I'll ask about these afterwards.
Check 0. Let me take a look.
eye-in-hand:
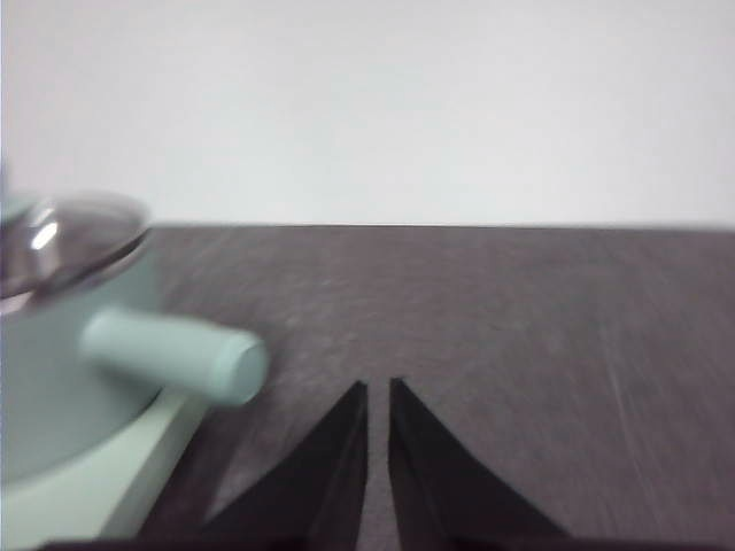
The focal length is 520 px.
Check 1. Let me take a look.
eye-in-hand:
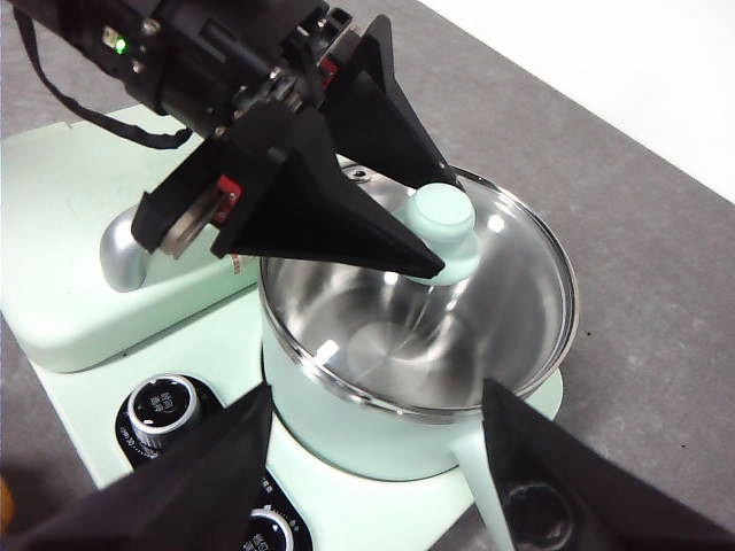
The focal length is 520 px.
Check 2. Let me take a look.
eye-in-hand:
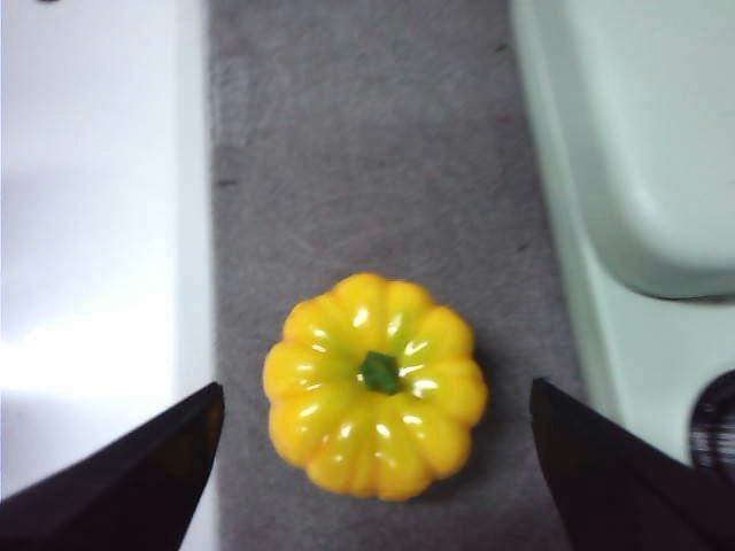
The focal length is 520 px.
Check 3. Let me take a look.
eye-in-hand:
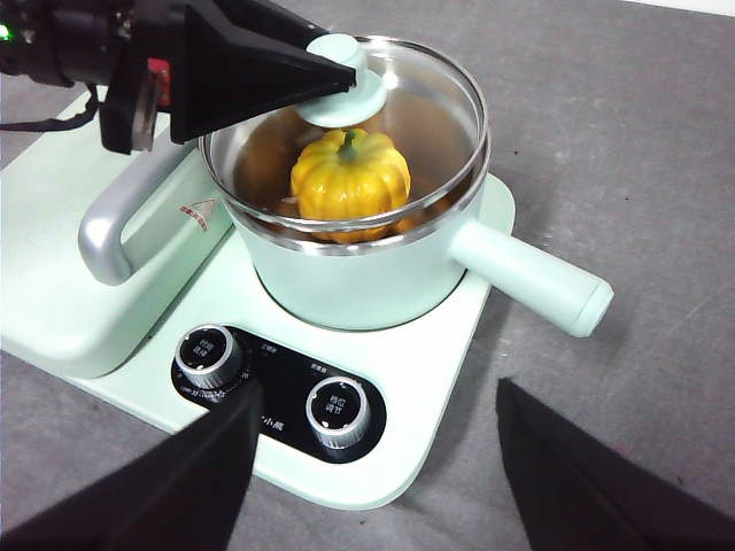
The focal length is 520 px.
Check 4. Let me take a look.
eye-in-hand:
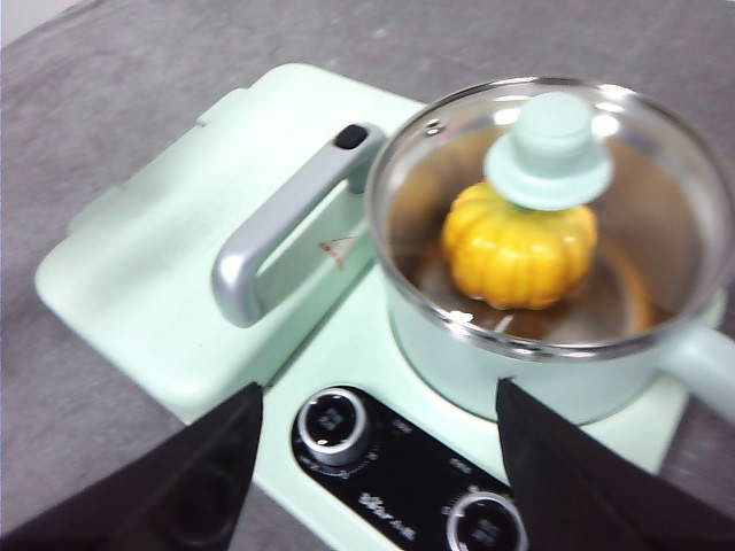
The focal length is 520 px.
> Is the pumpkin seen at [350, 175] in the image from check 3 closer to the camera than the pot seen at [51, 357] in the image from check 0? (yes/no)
no
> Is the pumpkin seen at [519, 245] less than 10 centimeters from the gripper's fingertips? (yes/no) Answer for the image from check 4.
no
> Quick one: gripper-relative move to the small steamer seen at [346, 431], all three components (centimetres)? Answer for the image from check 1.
1.5 to the left, then 8.3 down, then 9.4 forward
